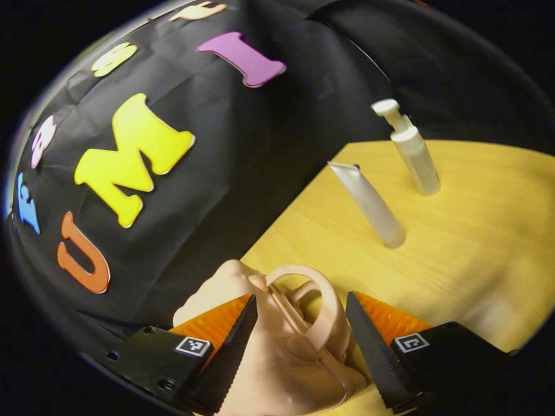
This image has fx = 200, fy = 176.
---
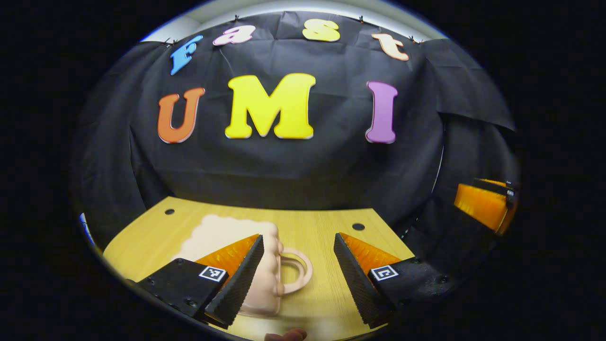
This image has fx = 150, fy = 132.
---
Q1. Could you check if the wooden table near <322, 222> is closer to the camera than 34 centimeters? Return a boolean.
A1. False

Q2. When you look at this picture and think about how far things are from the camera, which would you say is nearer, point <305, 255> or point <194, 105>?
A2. Point <305, 255> sits closer.

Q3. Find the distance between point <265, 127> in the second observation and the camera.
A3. Point <265, 127> in the second observation sits about 51.2 centimeters away.

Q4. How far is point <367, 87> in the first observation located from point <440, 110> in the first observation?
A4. 31.7 centimeters or so.

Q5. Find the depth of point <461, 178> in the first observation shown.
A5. Looks like 22.1 centimeters.

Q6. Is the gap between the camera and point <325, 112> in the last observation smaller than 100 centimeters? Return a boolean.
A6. True

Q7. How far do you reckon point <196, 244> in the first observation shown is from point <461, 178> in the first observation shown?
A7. approx 65.9 centimeters

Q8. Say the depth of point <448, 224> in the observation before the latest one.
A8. It's 20.0 centimeters away.

